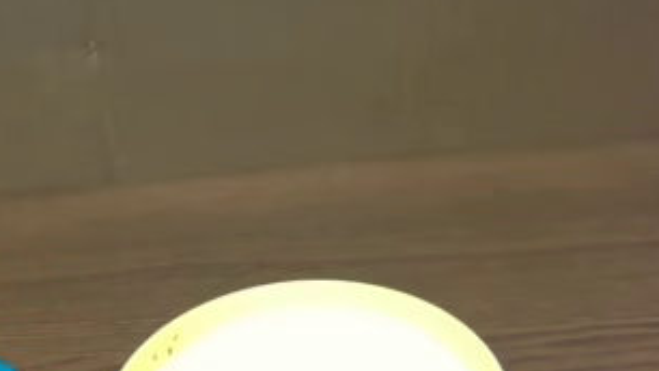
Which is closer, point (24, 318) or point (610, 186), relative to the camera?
point (24, 318)

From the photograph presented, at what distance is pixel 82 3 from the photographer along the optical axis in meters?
0.561

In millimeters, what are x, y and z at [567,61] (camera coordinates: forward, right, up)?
(605, 188, 99)

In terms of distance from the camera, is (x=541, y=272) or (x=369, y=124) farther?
(x=369, y=124)

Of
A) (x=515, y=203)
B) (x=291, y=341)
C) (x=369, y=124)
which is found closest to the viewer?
(x=291, y=341)

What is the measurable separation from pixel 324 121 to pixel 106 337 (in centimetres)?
28.1

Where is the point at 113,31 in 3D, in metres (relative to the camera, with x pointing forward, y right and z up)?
(0.572, -0.182, 0.130)

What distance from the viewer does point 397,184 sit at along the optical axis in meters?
0.586

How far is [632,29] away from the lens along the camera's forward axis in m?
0.597

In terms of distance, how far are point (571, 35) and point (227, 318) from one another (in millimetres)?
375

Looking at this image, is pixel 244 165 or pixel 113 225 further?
pixel 244 165

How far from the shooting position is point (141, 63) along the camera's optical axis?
58.4 centimetres

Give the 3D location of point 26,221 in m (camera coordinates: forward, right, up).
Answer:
(0.567, -0.259, -0.030)

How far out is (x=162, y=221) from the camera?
0.552 m

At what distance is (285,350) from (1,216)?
336mm

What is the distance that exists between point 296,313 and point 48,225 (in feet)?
0.884

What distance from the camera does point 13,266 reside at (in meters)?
0.500

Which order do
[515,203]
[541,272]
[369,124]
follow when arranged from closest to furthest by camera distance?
1. [541,272]
2. [515,203]
3. [369,124]

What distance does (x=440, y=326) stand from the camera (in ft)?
1.205

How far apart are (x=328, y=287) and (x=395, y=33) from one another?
0.263 meters

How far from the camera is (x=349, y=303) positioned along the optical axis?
39.8 centimetres

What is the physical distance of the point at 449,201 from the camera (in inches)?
21.76

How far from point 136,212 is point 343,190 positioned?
6.76 inches
